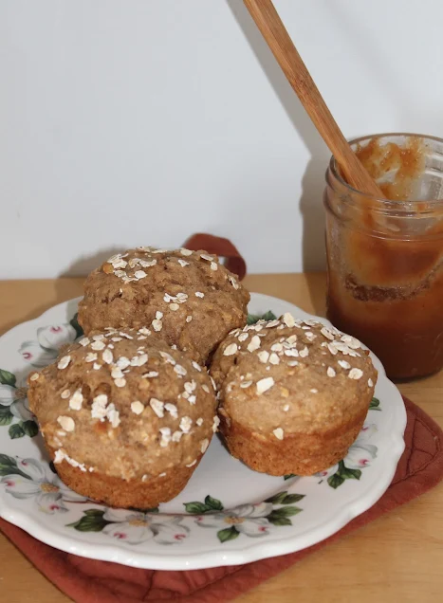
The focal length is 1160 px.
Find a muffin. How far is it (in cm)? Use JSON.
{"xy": [123, 417], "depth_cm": 44.4}
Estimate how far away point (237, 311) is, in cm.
51.4
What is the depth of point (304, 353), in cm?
47.5
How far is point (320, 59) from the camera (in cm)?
57.4
